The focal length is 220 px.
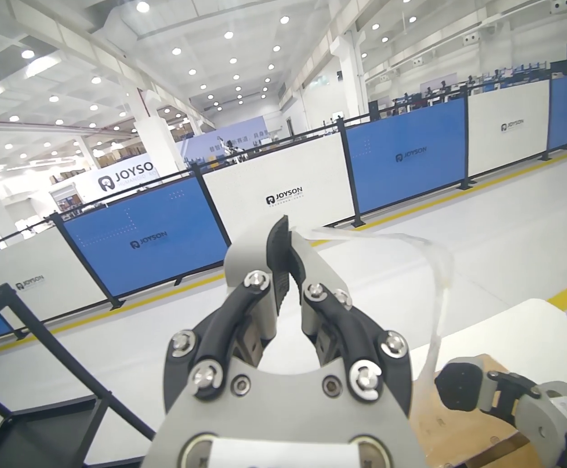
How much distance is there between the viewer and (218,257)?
8.063 feet

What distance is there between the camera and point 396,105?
2.206m

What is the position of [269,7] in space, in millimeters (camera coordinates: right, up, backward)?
(-250, 3876, -3481)

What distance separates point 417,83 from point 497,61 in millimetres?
1587

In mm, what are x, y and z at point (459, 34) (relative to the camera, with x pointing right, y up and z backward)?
(3608, 4098, -3896)

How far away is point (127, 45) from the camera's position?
338.4 centimetres

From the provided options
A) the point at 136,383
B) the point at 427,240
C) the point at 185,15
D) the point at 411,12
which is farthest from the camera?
the point at 411,12

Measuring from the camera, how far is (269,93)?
562.3 cm

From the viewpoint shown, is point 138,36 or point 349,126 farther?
point 138,36

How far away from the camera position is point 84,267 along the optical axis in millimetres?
2188

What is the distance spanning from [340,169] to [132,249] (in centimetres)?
238.0

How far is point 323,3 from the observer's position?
11.998 feet

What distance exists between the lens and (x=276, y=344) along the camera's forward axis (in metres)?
1.393

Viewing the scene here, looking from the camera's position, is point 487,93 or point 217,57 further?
point 217,57

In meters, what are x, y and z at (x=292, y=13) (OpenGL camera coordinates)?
(0.149, 4.055, -3.744)

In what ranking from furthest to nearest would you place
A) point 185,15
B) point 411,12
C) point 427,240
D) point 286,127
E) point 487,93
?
point 286,127 → point 411,12 → point 185,15 → point 487,93 → point 427,240

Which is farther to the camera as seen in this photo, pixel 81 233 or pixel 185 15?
pixel 185 15

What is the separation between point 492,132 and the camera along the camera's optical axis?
2.444 metres

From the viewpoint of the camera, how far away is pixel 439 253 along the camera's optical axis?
5.567 ft

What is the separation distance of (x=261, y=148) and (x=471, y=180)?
2.708 meters

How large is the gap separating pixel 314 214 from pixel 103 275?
7.934 feet

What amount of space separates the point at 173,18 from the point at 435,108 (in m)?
4.050

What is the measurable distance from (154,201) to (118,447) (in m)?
1.864
